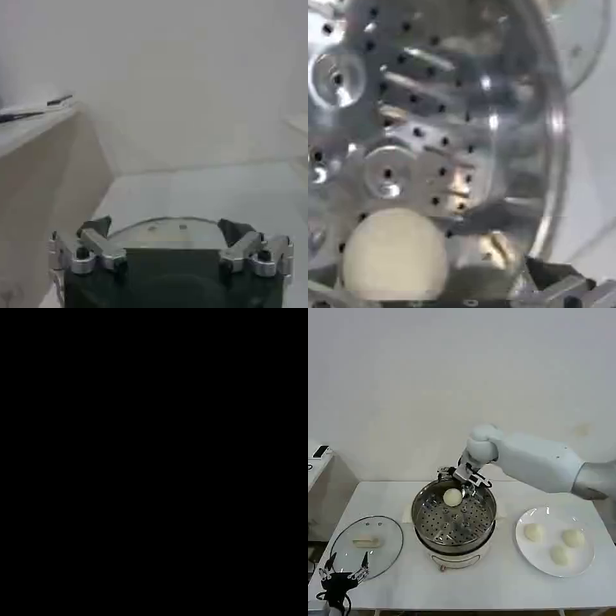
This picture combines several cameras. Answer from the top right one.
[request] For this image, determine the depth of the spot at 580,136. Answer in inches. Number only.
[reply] 22.7
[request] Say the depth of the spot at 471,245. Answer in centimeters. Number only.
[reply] 27.4
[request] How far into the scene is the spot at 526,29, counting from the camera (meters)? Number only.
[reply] 0.241
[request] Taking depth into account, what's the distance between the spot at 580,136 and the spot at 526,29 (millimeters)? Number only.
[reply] 365
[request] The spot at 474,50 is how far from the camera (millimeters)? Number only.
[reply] 288
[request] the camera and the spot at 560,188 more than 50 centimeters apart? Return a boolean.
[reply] false
